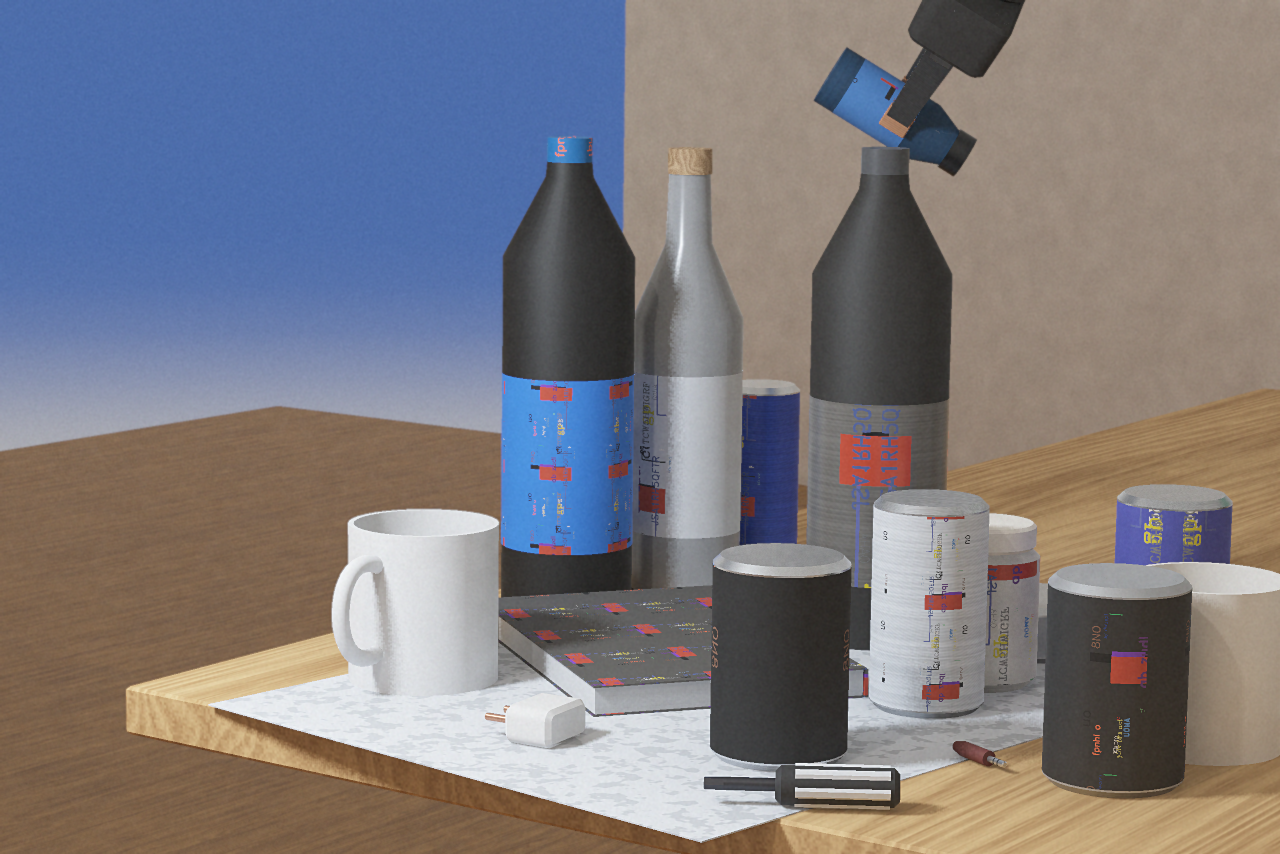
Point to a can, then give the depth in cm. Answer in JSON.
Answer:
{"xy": [780, 655], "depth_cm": 151.6}

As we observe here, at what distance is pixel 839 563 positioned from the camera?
1.529 metres

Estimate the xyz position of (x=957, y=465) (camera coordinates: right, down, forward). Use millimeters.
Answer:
(708, 86, 6462)

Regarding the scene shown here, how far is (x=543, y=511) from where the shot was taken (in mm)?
1901

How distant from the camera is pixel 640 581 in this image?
6.497ft

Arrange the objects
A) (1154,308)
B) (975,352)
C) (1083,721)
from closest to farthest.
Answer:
(1083,721), (1154,308), (975,352)

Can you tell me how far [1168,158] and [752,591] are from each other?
14.927ft

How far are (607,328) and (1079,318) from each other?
4.354 metres

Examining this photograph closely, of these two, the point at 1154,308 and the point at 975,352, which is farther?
the point at 975,352

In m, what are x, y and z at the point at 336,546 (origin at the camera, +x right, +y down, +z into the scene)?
(-0.635, 0.250, 6.060)

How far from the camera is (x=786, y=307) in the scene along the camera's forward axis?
22.550ft

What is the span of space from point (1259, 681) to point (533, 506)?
1.770 ft

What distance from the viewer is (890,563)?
5.374 feet

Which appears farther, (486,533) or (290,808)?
(290,808)

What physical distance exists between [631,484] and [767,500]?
0.136m

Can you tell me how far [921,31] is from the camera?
73.49 inches

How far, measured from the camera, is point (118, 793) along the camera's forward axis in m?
4.199

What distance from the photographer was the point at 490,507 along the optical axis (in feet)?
21.436
